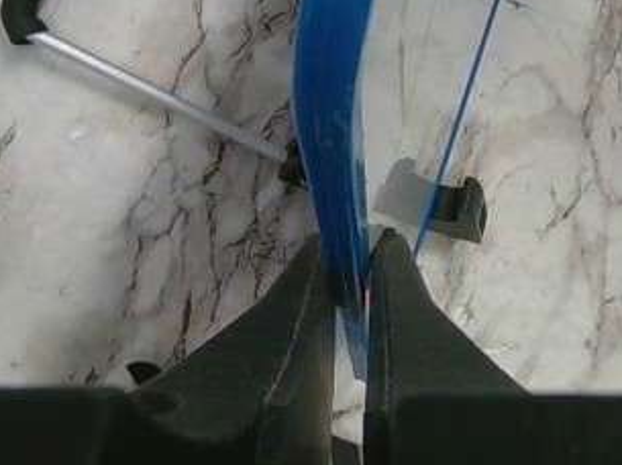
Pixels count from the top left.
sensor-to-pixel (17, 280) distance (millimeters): 244
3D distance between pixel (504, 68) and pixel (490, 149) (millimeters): 36
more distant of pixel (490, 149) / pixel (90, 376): pixel (490, 149)
